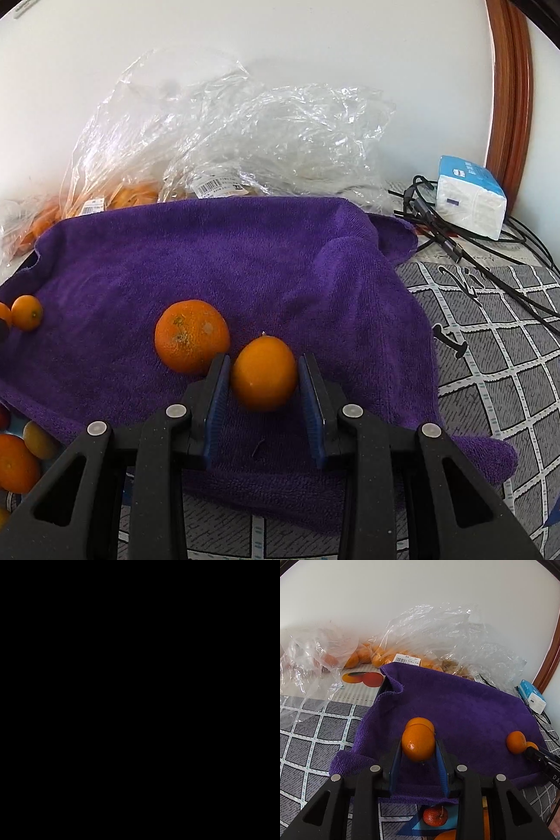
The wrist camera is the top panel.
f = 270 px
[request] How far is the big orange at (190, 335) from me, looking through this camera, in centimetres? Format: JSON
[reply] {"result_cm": 12.2}
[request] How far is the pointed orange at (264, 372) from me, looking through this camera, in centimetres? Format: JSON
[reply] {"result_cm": 10.2}
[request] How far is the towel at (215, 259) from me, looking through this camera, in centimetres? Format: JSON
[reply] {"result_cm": 21.1}
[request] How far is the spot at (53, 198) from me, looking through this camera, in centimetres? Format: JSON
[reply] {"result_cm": 29.7}
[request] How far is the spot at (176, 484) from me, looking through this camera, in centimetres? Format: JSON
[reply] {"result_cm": 4.7}
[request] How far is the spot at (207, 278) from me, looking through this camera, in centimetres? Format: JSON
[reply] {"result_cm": 19.4}
